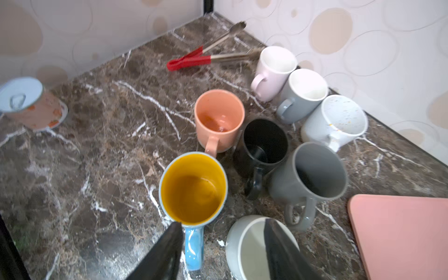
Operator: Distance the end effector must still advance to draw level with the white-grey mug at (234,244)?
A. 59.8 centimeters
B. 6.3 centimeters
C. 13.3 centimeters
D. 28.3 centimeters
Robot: B.
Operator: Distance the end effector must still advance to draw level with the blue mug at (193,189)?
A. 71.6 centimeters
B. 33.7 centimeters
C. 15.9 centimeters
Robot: C.
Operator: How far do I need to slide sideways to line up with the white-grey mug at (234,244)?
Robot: 1.7 centimeters to the right
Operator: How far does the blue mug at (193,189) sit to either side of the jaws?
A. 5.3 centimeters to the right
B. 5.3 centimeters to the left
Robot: B.
